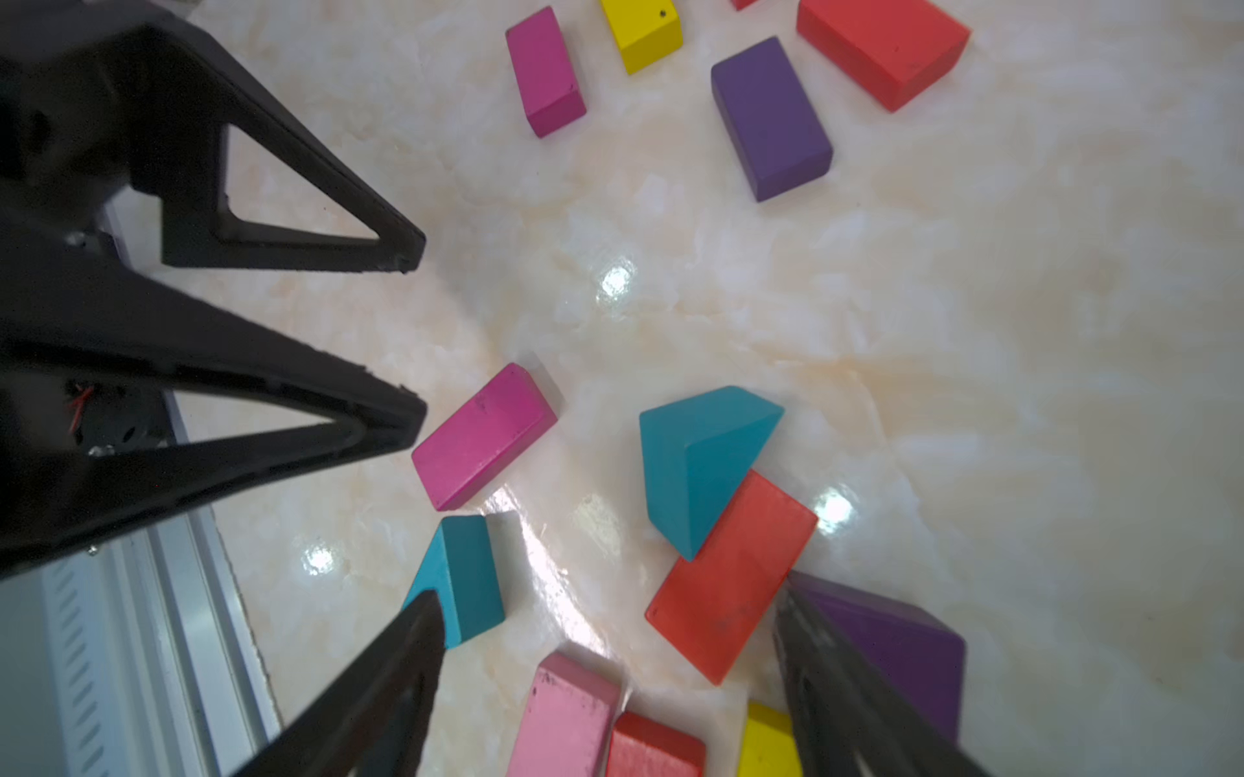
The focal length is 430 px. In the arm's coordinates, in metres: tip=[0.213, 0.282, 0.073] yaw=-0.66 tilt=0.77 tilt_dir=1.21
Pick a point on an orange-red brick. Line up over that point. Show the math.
Orange-red brick: pixel (734, 579)
Going straight down, the gripper lands at: (661, 571)
Offset right in the image ≈ 0.026 m
Offset up in the image ≈ 0.000 m
Image right, in the arm's axes = (cos(yaw), sin(yaw)) = (cos(-0.66), sin(-0.66)) = (0.790, -0.613)
Image up, in the arm's axes = (-sin(yaw), cos(yaw)) = (0.613, 0.790)
Move = offset right × image right + offset up × image up = 0.026 × (0.790, -0.613) + 0.000 × (0.613, 0.790) = (0.021, -0.016) m
Target = tip + move = (0.213, 0.282) + (0.021, -0.016) = (0.234, 0.266) m
Length of the move = √(0.021² + (-0.016)²) = 0.026 m
Lined up before the move (within 0.02 m)? 0.026 ≥ 0.02, so no
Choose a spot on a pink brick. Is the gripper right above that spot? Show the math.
Pink brick: pixel (569, 720)
Going straight down, the gripper lands at: (661, 571)
Offset right in the image ≈ -0.028 m
Offset up in the image ≈ -0.041 m
Image right, in the arm's axes = (cos(yaw), sin(yaw)) = (cos(-0.66), sin(-0.66)) = (0.790, -0.613)
Image up, in the arm's axes = (-sin(yaw), cos(yaw)) = (0.613, 0.790)
Move = offset right × image right + offset up × image up = -0.028 × (0.790, -0.613) + (-0.041) × (0.613, 0.790) = (-0.047, -0.015) m
Target = tip + move = (0.213, 0.282) + (-0.047, -0.015) = (0.166, 0.267) m
Length of the move = √((-0.047)² + (-0.015)²) = 0.049 m
Lined up (within 0.02 m)? 0.049 ≥ 0.02, so no
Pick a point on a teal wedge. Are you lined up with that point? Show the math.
Teal wedge: pixel (464, 579)
Going straight down, the gripper lands at: (661, 571)
Offset right in the image ≈ -0.067 m
Offset up in the image ≈ -0.002 m
Image right, in the arm's axes = (cos(yaw), sin(yaw)) = (cos(-0.66), sin(-0.66)) = (0.790, -0.613)
Image up, in the arm's axes = (-sin(yaw), cos(yaw)) = (0.613, 0.790)
Move = offset right × image right + offset up × image up = -0.067 × (0.790, -0.613) + (-0.002) × (0.613, 0.790) = (-0.054, 0.039) m
Target = tip + move = (0.213, 0.282) + (-0.054, 0.039) = (0.159, 0.321) m
Length of the move = √((-0.054)² + 0.039²) = 0.067 m
Lined up (within 0.02 m)? 0.067 ≥ 0.02, so no
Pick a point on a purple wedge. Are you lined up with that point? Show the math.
Purple wedge: pixel (895, 639)
Going straight down, the gripper lands at: (661, 571)
Offset right in the image ≈ 0.066 m
Offset up in the image ≈ -0.008 m
Image right, in the arm's axes = (cos(yaw), sin(yaw)) = (cos(-0.66), sin(-0.66)) = (0.790, -0.613)
Image up, in the arm's axes = (-sin(yaw), cos(yaw)) = (0.613, 0.790)
Move = offset right × image right + offset up × image up = 0.066 × (0.790, -0.613) + (-0.008) × (0.613, 0.790) = (0.047, -0.047) m
Target = tip + move = (0.213, 0.282) + (0.047, -0.047) = (0.260, 0.235) m
Length of the move = √(0.047² + (-0.047)²) = 0.066 m
Lined up (within 0.02 m)? 0.066 ≥ 0.02, so no
